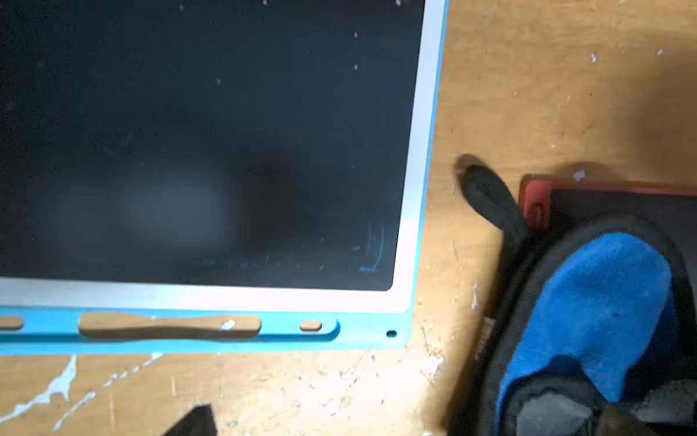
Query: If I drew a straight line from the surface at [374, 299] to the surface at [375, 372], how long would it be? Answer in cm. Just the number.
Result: 3.3
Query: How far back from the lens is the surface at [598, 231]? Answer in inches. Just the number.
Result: 6.7
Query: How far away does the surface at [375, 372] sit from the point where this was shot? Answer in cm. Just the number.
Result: 17.8
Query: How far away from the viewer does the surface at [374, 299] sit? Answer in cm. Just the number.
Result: 17.0
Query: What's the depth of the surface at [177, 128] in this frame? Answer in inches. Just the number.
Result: 5.8
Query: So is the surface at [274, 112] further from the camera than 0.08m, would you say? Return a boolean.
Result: true
